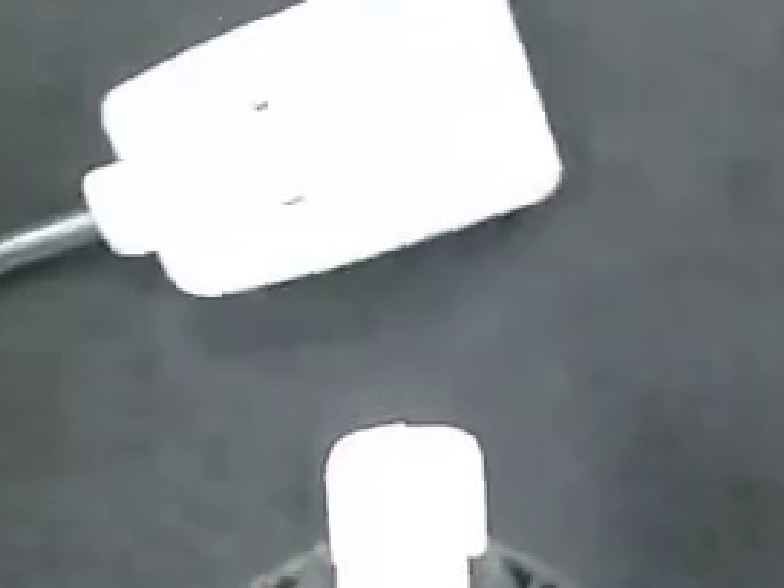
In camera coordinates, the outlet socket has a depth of 166 mm.
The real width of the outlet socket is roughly 33 mm.
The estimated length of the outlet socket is 61 mm.
